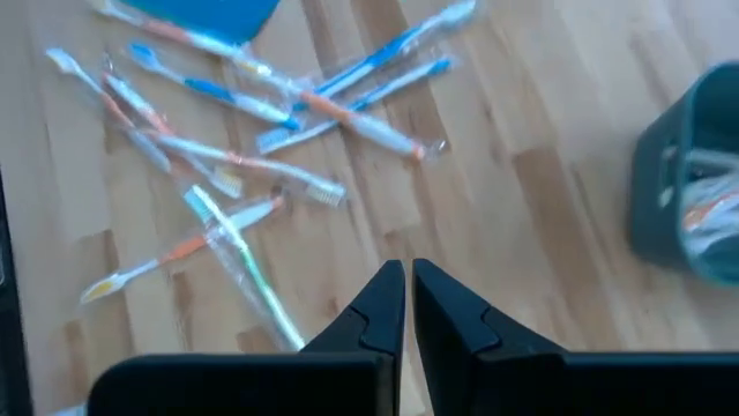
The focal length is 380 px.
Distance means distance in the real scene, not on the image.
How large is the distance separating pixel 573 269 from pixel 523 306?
5.0 centimetres

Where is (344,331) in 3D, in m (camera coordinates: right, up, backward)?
(-0.006, -0.021, -0.064)

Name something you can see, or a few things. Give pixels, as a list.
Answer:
- grey bin (693,186)

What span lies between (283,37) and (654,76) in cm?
33.0

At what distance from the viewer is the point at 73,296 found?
323 mm

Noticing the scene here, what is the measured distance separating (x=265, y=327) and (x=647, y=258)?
0.309m

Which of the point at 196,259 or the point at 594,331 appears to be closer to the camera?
the point at 594,331

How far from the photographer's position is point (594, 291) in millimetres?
297

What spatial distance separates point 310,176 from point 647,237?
0.261 metres

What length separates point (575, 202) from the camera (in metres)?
0.308

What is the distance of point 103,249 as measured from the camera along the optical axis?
327 mm

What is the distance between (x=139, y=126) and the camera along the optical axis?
0.337m

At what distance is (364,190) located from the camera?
32.1 cm

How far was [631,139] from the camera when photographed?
313mm

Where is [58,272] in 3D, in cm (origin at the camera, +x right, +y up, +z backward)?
(-28.1, -5.7, -32.7)

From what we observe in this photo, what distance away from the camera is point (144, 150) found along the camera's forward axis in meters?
0.334

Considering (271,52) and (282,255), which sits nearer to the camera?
(282,255)

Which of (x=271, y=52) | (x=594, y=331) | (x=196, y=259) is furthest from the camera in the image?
(x=271, y=52)
